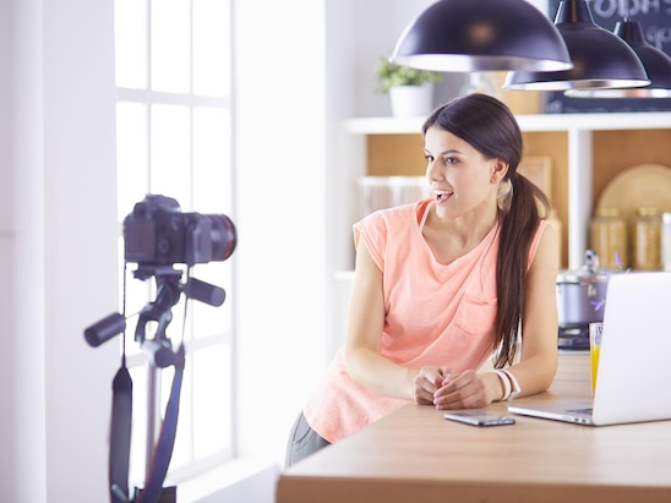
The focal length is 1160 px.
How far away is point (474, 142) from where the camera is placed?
258cm

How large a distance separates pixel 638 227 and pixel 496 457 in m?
2.62

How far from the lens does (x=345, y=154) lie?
436 centimetres

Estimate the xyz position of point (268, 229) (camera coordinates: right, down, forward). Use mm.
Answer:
(-244, -81, 4238)

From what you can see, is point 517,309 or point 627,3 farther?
point 627,3

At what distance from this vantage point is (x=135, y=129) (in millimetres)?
3561

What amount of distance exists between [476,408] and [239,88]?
231cm

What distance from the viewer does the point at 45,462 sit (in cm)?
284

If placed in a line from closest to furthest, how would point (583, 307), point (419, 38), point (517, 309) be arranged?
1. point (419, 38)
2. point (517, 309)
3. point (583, 307)

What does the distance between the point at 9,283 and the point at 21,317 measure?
0.09 meters

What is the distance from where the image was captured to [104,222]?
119 inches

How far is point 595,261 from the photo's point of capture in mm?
3250

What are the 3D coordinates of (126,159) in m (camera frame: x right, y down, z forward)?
(-0.63, -0.28, 3.50)

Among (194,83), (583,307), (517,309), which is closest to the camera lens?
(517,309)

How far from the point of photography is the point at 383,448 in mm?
1803

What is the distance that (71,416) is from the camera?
9.62 feet

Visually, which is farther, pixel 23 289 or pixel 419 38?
pixel 23 289

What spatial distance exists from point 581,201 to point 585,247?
0.65 feet

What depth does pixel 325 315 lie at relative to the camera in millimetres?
4199

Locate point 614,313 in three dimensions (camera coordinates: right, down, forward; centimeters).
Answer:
(47, 10, 194)

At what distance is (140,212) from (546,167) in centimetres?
284

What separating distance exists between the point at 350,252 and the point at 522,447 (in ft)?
8.65

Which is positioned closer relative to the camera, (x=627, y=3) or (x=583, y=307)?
(x=583, y=307)
